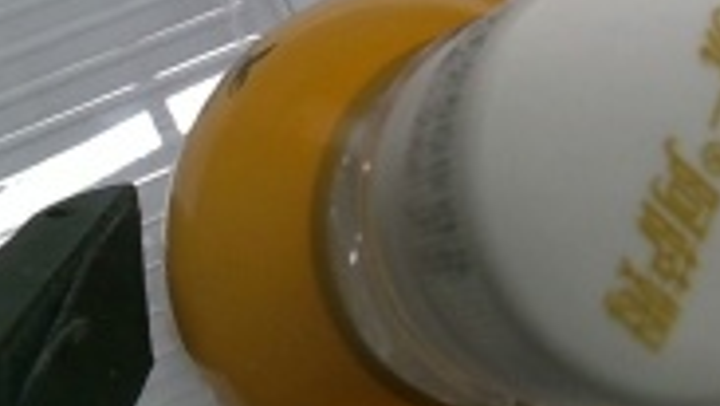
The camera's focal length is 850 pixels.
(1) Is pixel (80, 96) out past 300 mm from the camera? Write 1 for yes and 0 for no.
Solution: 0
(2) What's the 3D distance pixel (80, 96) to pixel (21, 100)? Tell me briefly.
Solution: approx 14 mm
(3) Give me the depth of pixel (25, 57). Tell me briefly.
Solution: Estimated at 210 mm.
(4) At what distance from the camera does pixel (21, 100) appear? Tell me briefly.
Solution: The depth is 208 mm.
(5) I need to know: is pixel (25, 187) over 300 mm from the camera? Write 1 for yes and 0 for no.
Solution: 0
